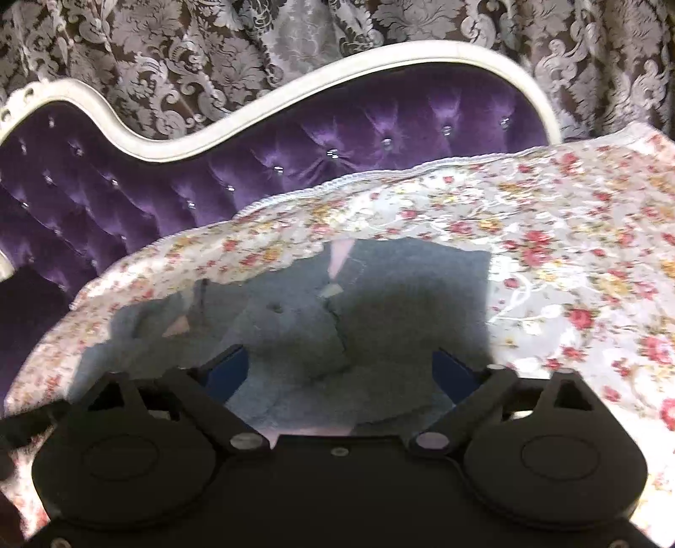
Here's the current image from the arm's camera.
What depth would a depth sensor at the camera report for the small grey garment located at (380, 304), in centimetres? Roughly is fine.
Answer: 25 cm
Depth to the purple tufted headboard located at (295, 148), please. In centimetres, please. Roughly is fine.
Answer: 47 cm
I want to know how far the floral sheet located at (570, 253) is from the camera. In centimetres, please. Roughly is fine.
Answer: 23 cm
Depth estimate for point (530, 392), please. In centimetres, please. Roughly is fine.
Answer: 8 cm
